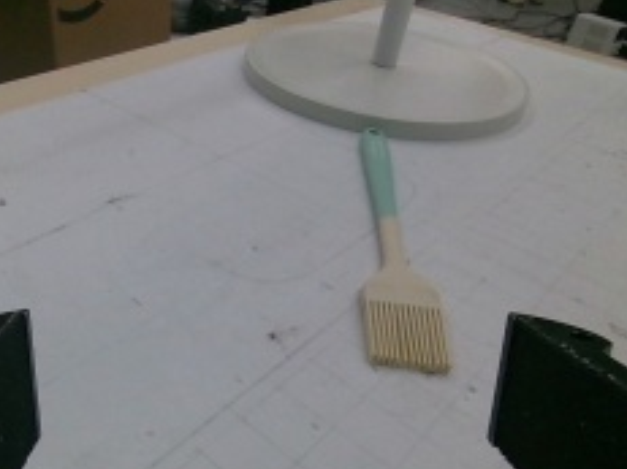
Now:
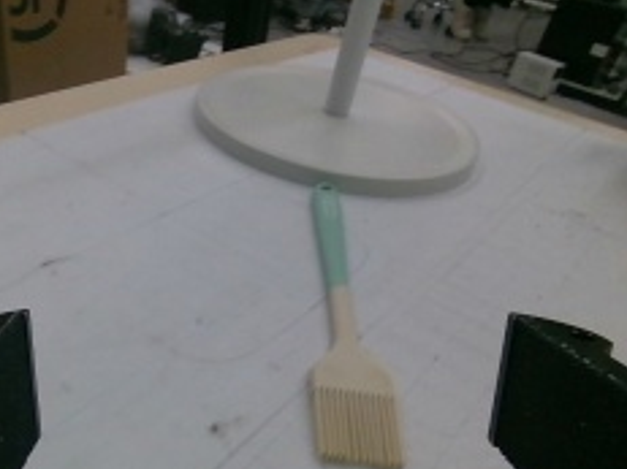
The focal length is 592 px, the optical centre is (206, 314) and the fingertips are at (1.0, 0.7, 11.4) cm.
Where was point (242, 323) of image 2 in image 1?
[296, 250]
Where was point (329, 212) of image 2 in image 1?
[377, 154]
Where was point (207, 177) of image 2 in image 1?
[259, 125]
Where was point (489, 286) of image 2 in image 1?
[538, 218]
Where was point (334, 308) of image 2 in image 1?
[383, 237]
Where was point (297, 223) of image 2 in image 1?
[346, 164]
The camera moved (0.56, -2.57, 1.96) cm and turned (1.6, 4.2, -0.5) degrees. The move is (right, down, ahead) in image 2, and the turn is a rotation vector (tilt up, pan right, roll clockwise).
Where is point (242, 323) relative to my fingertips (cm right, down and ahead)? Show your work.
Match in image 1: (296, 250)
Lens distortion: small
Corrected for the turn = (296, 250) rotated by (-1.6, -4.2, 0.5) degrees = (252, 268)
Shift in y = 268 - 323 = -55 px
Pixels from centre = 268 - 314 = -46 px
Depth = (focal length * move down - pixels from centre * move ahead) / shift = (592 * (-2.57) - (-46) * 1.96) / (-55) = (-1521.44 - (-90.16)) / (-55) = -1431.28 / (-55) = 26.0 cm
Right of the camera = (x - centre x) * depth / focal length = (242 - 206) * 26.0 / 592 = 1.6 cm
Down from the camera = (y - centre y) * depth / focal length = (323 - 314) * 26.0 / 592 = 0.4 cm
Offset = (right, down, depth) - fingertips = (1.6, 0.4, 26.0) - (1.0, 0.7, 11.4) = (0.6, -0.3, 14.6) cm
Between the fingers? no
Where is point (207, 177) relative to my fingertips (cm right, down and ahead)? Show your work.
Match in image 1: (259, 125)
Lens distortion: small
Corrected for the turn = (259, 125) rotated by (-1.6, -4.2, 0.5) degrees = (217, 144)
Shift in y = 144 - 177 = -33 px
Pixels from centre = 144 - 314 = -170 px
Depth = (focal length * move down - pixels from centre * move ahead) / shift = (592 * (-2.57) - (-170) * 1.96) / (-33) = (-1521.44 - (-333.2)) / (-33) = -1188.24 / (-33) = 36.0 cm
Right of the camera = (x - centre x) * depth / focal length = (207 - 206) * 36.0 / 592 = 0.1 cm
Down from the camera = (y - centre y) * depth / focal length = (177 - 314) * 36.0 / 592 = -8.3 cm
Offset = (right, down, depth) - fingertips = (0.1, -8.3, 36.0) - (1.0, 0.7, 11.4) = (-0.9, -9.0, 24.6) cm
Between the fingers? no
